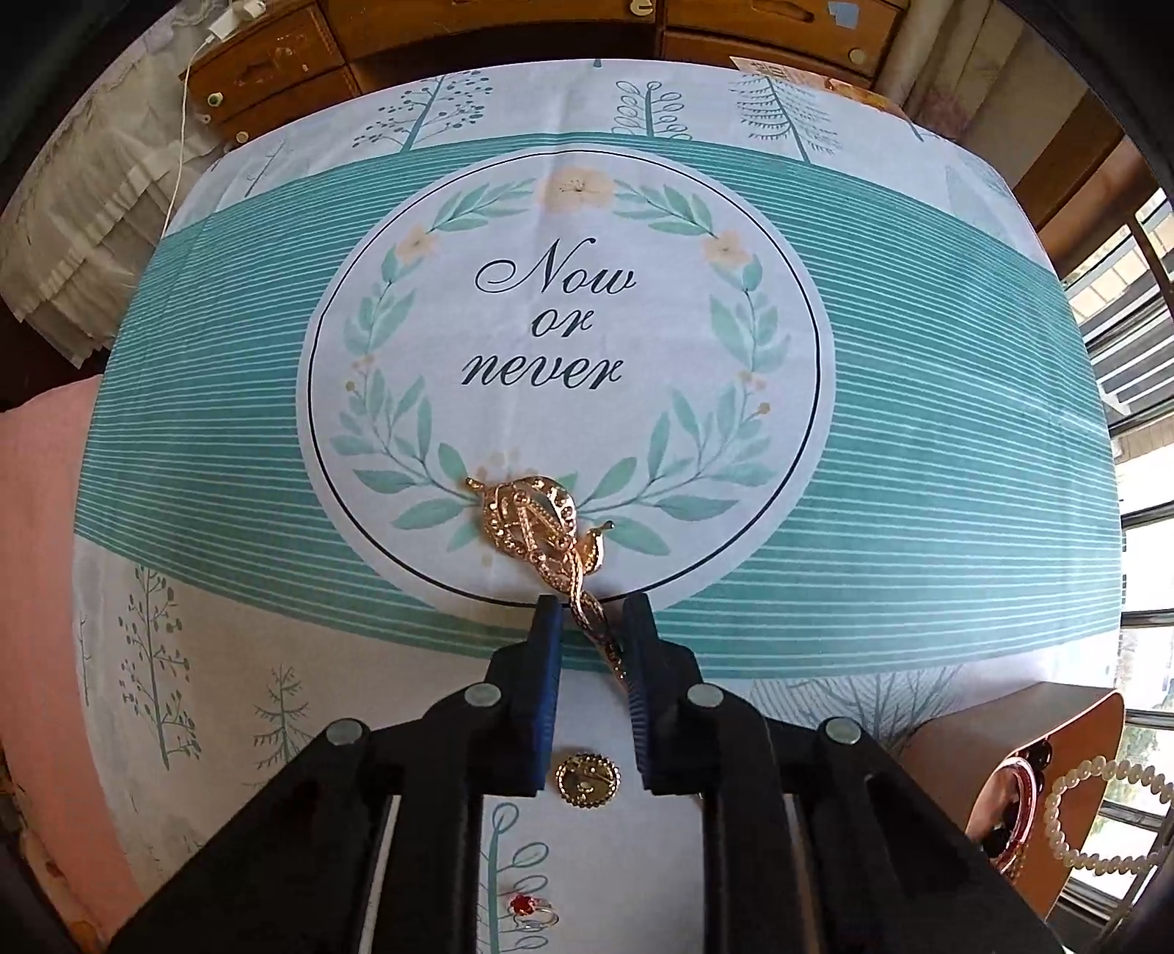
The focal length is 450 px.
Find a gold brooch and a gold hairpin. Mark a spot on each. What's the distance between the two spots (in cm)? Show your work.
Gold brooch: at (588, 782), depth ≈ 11.7 cm
Gold hairpin: at (545, 533), depth ≈ 13.0 cm
Gap in the image plane ≈ 7.7 cm
Depth gap = 13.0 − 11.7 = 1.3 cm
Total distance = √(gap in the image plane² + depth gap²) = √(7.7² + 1.3²) = 7.8 cm
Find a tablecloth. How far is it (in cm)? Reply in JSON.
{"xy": [917, 456], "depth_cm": 13.2}
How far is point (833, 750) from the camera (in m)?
0.06
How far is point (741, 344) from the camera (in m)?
0.14
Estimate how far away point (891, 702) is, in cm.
11.8
